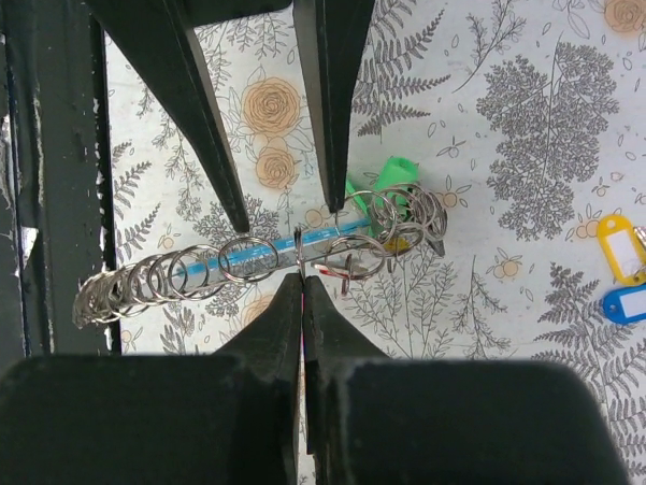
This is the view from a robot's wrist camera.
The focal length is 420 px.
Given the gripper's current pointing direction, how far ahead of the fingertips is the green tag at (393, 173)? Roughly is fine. 11 centimeters.
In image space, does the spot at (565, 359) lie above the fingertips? Nope.
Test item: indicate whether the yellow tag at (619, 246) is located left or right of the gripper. Right.
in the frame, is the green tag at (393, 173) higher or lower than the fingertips Higher.
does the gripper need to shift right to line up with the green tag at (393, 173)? Yep.
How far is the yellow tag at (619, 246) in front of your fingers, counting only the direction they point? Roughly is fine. 9 centimeters.
